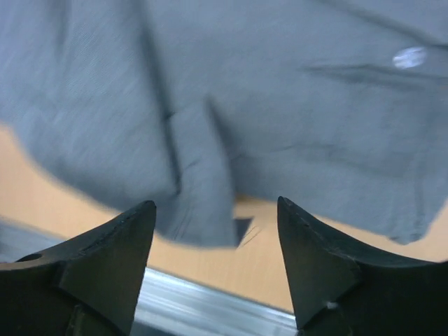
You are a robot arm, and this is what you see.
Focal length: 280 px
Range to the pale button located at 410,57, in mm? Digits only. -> 171
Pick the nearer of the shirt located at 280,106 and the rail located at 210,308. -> shirt
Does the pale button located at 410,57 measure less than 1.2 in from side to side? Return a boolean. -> True
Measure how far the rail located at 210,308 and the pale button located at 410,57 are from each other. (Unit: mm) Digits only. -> 289
